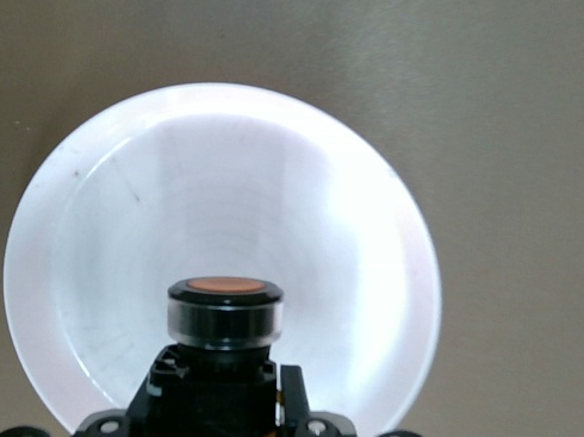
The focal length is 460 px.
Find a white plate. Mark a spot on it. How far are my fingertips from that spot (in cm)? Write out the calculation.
Where the fingertips would meet: pixel (228, 393), depth ≈ 16.4 cm
White plate: pixel (206, 179), depth ≈ 19.7 cm
Forward = object depth - fingertip depth = 19.7 - 16.4 = 3.3 cm
Right of the fingertips ≈ -1.2 cm
Down from the fingertips ≈ -8.0 cm
Total distance = √(forward² + right² + down²) = √(3.3² + (-1.2)² + (-8.0)²) = 8.7 cm
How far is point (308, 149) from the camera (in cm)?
18.8
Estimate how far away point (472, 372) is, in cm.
21.3
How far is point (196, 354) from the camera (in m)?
0.135
